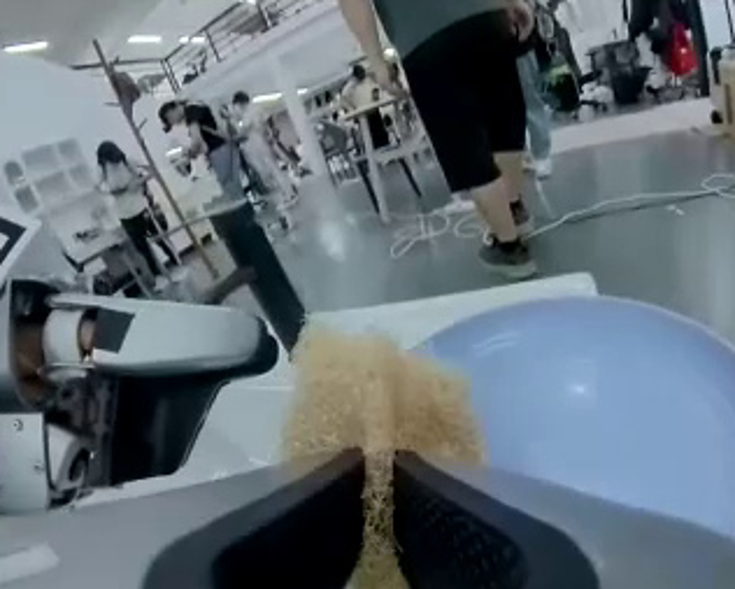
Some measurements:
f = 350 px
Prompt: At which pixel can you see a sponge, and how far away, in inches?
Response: (375, 396), 4 inches

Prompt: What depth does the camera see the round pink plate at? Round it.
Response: not in frame

